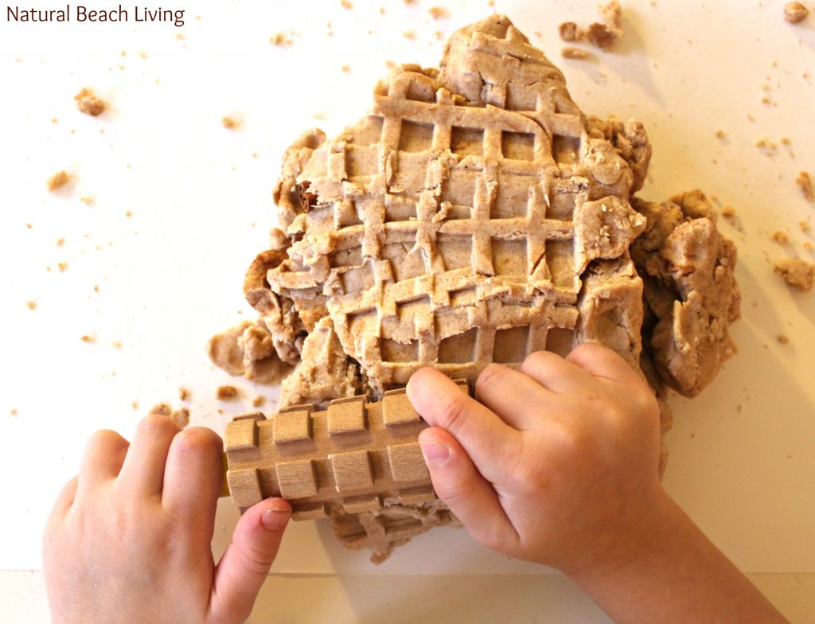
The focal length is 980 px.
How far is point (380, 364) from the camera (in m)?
0.298
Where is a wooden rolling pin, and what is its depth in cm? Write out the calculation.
Location: (330, 455)
Endpoints: (225, 465), (420, 450)
Apparent span = √((420 − 225)² + (465 − 450)²) = 196 px
Actual span ≈ 5.8 cm
Depth = focal length × actual span / apparent span = 980 × 5.8 / 196 = 29.0 cm
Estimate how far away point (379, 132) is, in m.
0.311
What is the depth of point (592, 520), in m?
0.288
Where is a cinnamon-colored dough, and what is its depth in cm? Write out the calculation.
Location: (478, 247)
Endpoints: (246, 287), (707, 206)
Apparent span = √((707 − 246)² + (287 − 206)²) = 468 px
Actual span ≈ 14.5 cm
Depth = focal length × actual span / apparent span = 980 × 14.5 / 468 = 30.4 cm
